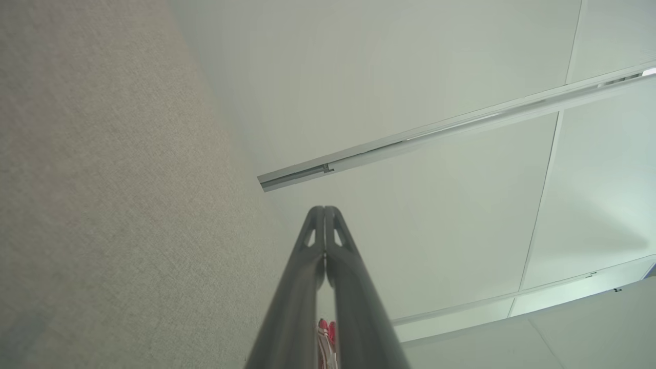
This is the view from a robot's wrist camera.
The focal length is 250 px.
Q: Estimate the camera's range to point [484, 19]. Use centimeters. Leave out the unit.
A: 61.6
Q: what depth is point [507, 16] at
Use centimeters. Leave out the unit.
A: 61.2
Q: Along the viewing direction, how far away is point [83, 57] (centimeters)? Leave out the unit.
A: 16.8
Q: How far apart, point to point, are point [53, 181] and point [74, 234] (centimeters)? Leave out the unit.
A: 3.3
